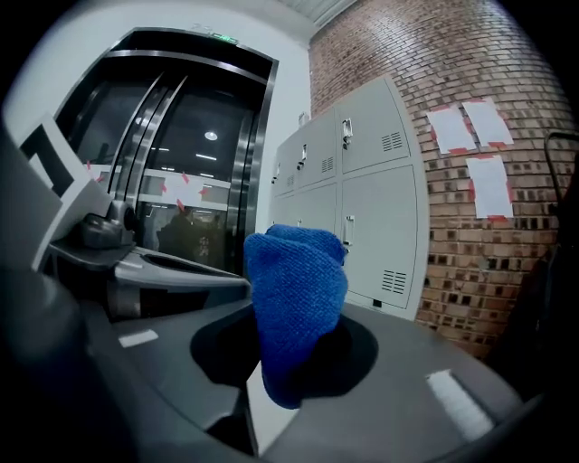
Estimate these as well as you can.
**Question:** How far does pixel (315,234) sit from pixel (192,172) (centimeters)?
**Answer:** 122.5 cm

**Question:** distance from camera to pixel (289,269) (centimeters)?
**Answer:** 6.5 cm

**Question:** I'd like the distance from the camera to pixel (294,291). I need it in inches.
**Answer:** 2.4 in

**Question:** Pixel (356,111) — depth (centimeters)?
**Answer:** 45.2 cm

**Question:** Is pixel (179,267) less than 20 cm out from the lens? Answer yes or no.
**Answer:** yes

